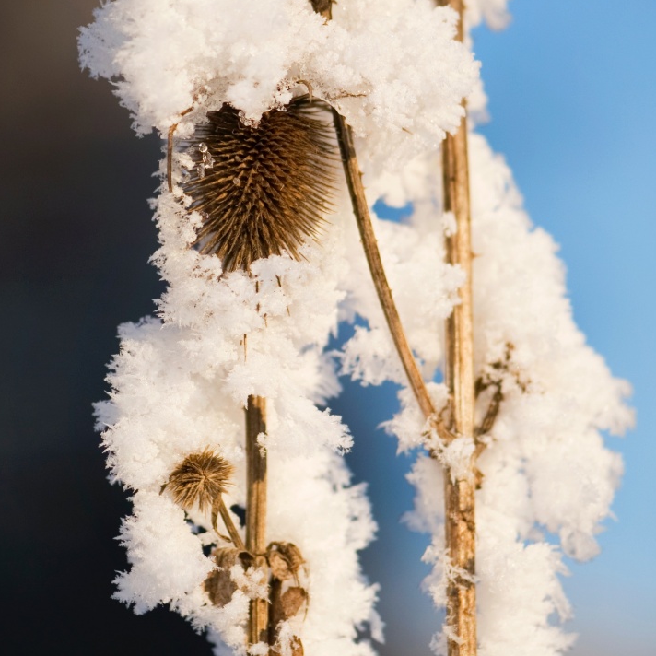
width (the small dried seed pod @ <263, 180>)	0.042 m
